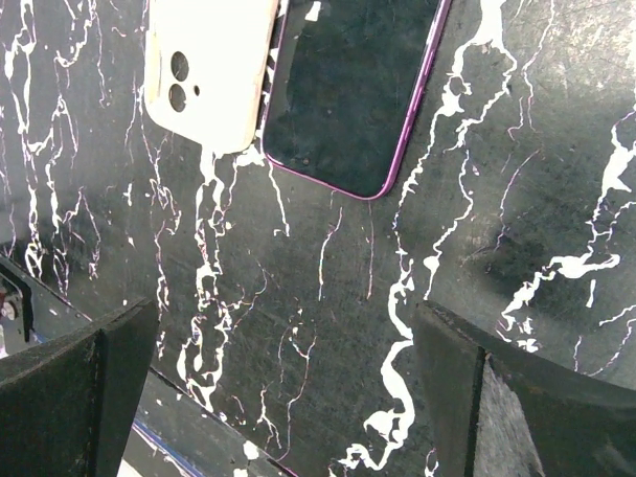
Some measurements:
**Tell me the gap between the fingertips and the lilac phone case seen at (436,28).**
About 4.9 inches straight-line.

